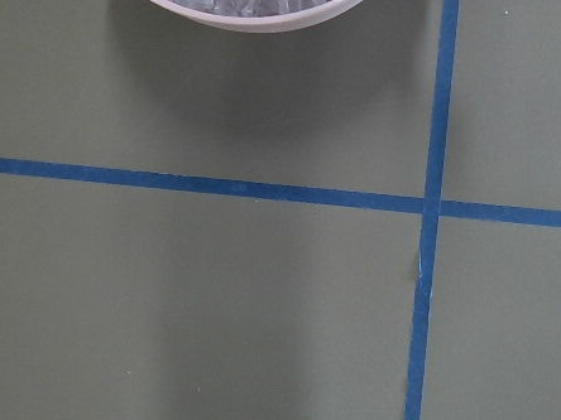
The surface at (452, 194) is how far from the camera? A rough figure will do. ~14 in
Where along the depth axis is the surface at (150, 280), counting from the camera? A rough figure will do. ~15 in
Estimate how far from the lens the surface at (450, 361) is. A rough figure will do. ~14 in
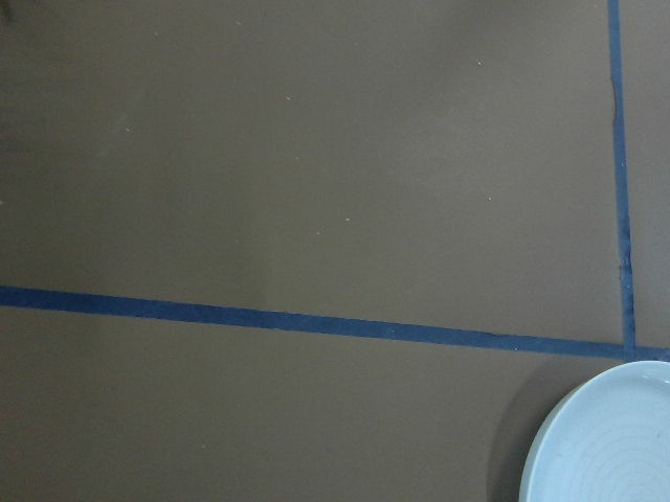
The surface at (424, 299) is how far from the camera? A rough figure will do. ~12 in
Where along the depth axis is the surface at (224, 306), counting from the camera? A rough figure will do. ~10 in
Estimate how far from the lens the surface at (472, 362) is. A rough figure will do. ~12 in
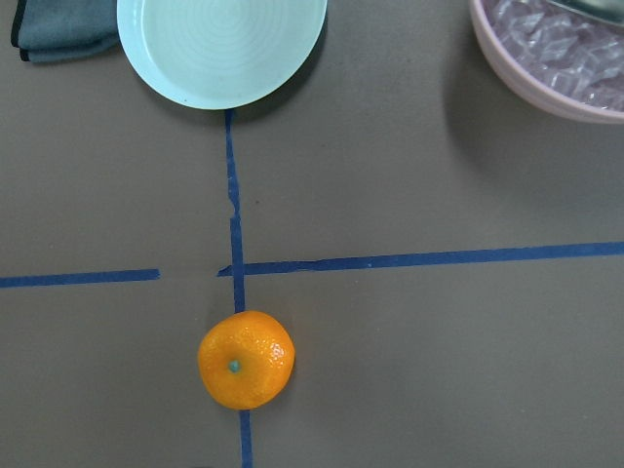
The surface at (492, 119) is how far from the camera? A rough figure will do. ~14 in
Where along the depth axis is the surface at (113, 116), counting from the camera? A rough figure will do. ~16 in
Estimate how far from the lens the surface at (579, 367) is. A rough figure will do. ~14 in
